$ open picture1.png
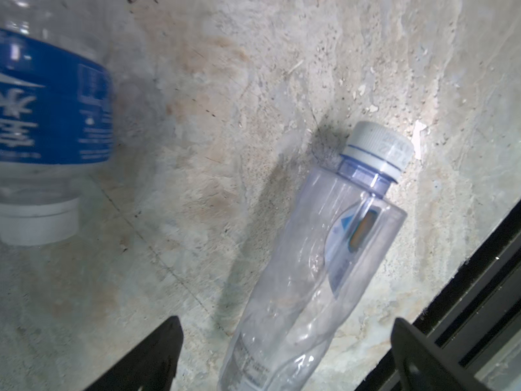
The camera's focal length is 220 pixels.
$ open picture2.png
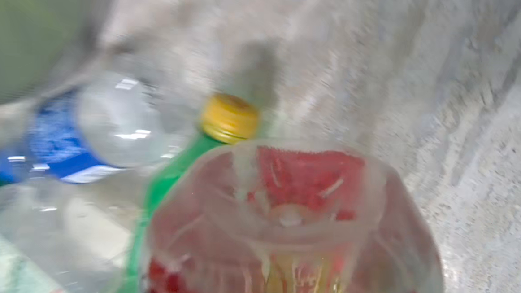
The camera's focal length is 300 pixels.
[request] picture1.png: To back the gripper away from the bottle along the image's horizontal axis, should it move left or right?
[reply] left
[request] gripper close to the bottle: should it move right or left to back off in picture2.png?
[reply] right
